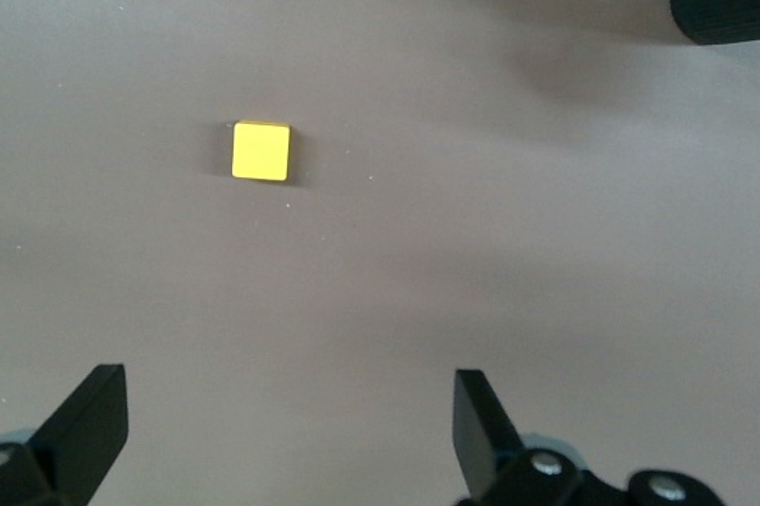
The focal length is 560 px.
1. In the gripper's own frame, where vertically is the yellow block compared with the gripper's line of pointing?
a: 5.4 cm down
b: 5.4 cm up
b
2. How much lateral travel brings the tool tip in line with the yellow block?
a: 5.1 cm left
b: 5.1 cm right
a
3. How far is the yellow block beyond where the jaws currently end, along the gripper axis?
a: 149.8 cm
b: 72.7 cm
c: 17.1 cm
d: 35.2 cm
d
